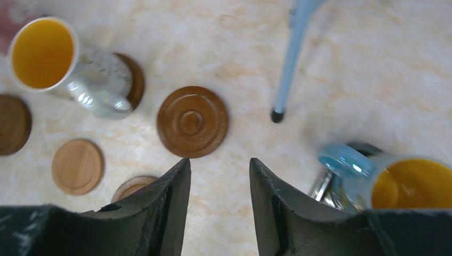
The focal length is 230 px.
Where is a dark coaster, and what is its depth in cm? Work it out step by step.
Pixel: (192, 118)
Edge pixels: (166, 147), (218, 96)
Size in pixels = √((218 − 166)² + (147 − 96)²) = 73 px
Actual size ≈ 10.9 cm
Distance = focal length × actual size / size in pixels = 230 × 10.9 / 73 = 34.3 cm
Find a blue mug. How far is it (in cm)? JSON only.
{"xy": [386, 181], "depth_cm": 29.8}
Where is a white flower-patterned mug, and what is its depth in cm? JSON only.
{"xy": [62, 68], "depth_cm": 29.7}
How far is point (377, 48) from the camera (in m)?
0.33
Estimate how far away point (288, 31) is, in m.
0.35
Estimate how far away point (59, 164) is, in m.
0.37
